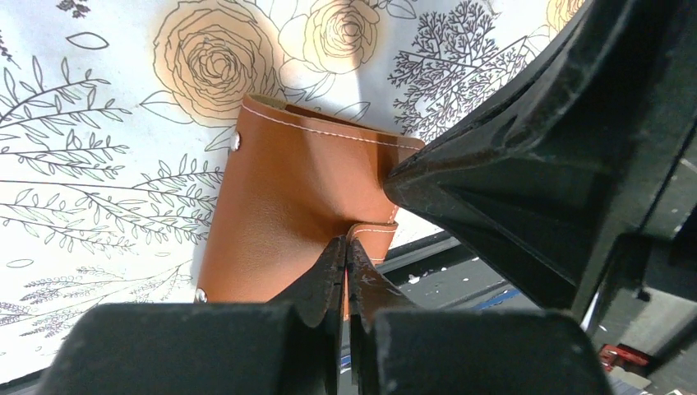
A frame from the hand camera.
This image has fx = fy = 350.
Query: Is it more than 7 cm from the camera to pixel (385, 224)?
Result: Yes
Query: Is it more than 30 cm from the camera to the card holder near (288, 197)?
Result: No
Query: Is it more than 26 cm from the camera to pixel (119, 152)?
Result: No
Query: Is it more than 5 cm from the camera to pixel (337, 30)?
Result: Yes
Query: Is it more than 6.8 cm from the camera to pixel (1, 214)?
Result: Yes
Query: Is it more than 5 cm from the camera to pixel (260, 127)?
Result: Yes
